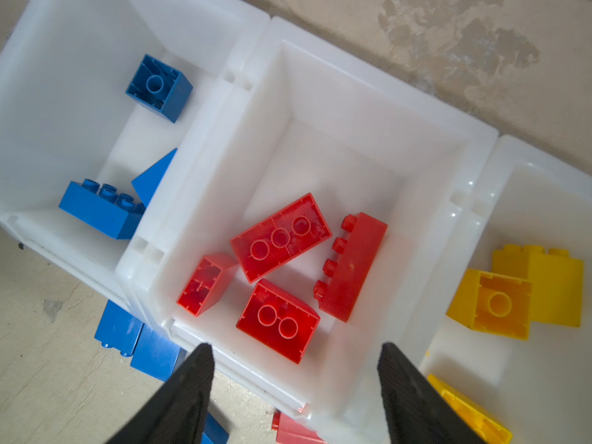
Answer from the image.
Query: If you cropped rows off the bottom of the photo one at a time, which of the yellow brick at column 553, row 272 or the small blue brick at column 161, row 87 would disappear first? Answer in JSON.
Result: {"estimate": "the yellow brick"}
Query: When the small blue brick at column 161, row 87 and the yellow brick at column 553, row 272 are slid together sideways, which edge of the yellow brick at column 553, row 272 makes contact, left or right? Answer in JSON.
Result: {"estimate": "left"}
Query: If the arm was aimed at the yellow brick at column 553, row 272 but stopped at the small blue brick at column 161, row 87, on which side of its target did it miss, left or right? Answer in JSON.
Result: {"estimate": "left"}
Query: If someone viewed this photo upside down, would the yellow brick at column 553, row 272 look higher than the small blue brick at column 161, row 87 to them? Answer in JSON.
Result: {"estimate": "yes"}
